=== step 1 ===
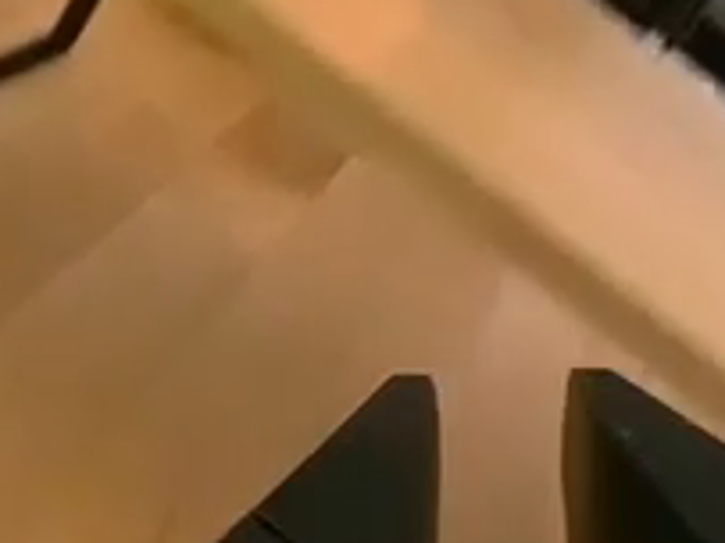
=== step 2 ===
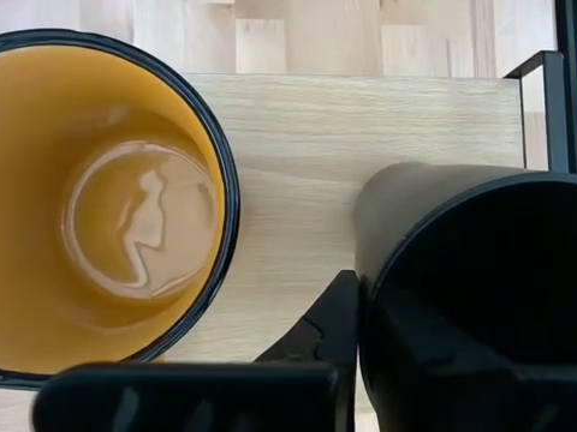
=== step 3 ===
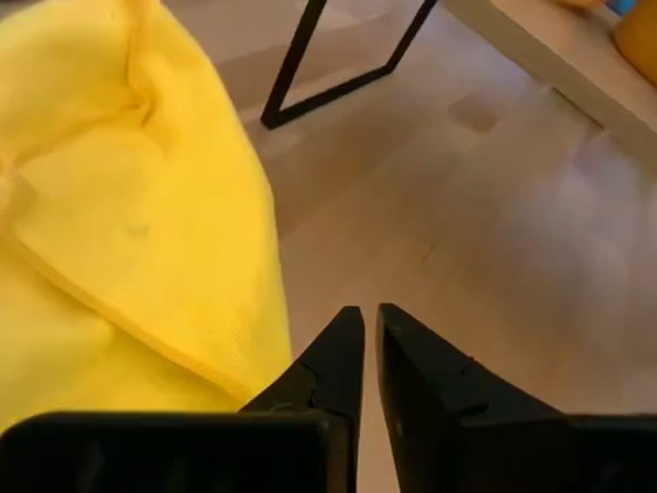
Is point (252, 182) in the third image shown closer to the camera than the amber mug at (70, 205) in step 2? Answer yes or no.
No.
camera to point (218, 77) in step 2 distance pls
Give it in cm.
22.9 centimetres.
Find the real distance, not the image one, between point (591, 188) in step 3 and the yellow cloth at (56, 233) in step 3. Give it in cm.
51.6 centimetres.
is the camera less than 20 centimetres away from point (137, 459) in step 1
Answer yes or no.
No.
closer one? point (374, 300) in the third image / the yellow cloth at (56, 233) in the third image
The yellow cloth at (56, 233) in the third image.
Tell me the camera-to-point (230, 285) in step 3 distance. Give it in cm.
19.6 centimetres.
